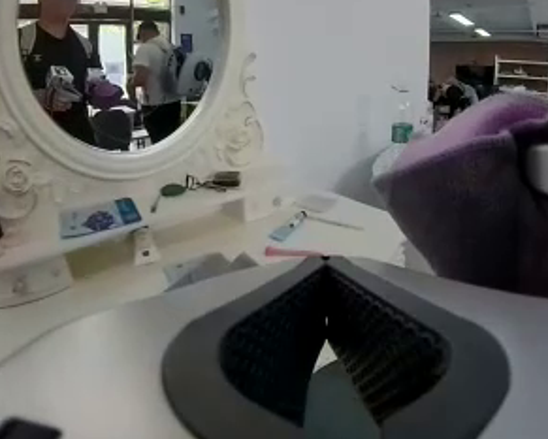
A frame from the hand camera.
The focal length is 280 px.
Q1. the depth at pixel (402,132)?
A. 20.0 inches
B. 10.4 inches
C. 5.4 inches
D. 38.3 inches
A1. D

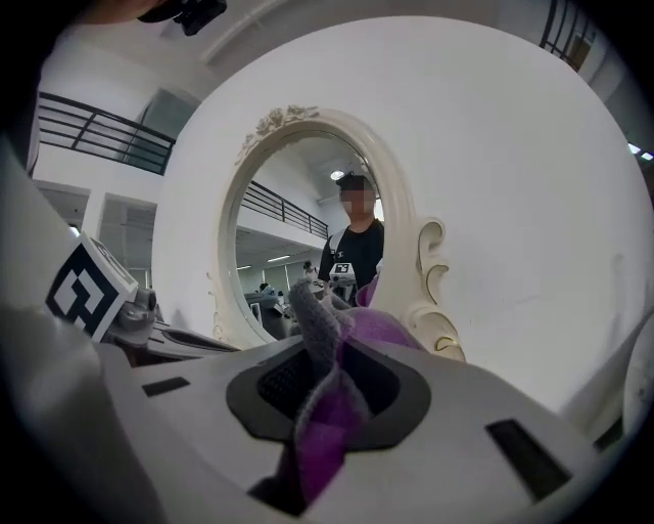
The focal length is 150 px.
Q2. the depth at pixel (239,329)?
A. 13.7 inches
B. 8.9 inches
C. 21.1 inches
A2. A

